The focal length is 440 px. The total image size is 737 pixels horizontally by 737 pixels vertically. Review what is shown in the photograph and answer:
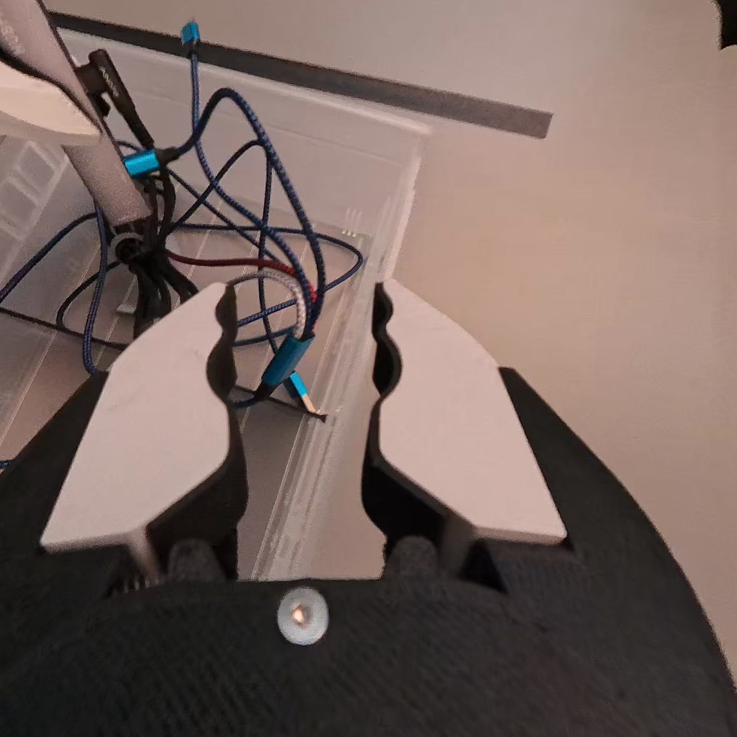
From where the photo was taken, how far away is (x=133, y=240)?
183 mm

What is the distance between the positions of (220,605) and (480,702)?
0.03 m

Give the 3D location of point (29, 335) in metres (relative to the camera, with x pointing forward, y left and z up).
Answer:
(0.245, 0.214, 0.021)

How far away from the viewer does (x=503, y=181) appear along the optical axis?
1.041 ft

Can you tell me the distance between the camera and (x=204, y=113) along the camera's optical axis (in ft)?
0.60

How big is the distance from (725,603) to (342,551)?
0.711ft

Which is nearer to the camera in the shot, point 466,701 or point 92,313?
point 466,701

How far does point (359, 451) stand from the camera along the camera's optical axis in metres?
0.27

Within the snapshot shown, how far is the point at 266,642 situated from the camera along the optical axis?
51 millimetres

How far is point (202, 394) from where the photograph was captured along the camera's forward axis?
0.08m

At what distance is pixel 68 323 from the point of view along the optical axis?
0.853ft

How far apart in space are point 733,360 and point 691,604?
1.103ft

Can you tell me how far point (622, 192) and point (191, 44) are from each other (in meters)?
0.30

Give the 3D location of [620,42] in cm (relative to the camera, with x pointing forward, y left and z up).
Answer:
(34.9, -19.9, 26.5)

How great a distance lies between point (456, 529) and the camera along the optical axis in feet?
0.23

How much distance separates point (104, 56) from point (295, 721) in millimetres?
207

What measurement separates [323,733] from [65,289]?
0.31 m

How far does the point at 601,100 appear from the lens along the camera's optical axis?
338 mm

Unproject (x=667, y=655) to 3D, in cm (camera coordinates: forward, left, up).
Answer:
(6.0, -3.3, -3.2)
